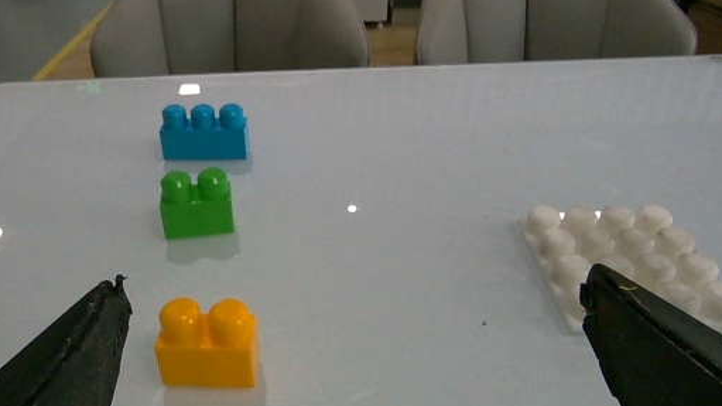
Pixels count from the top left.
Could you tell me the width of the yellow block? ~0.067 m
